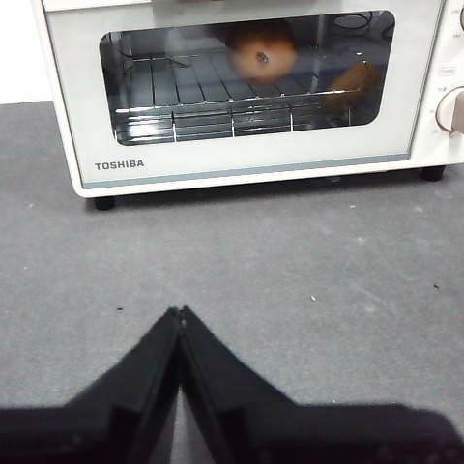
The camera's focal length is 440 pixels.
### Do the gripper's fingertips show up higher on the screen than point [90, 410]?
yes

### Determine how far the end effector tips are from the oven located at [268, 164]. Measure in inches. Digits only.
11.3

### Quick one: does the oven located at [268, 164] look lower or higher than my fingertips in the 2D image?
higher

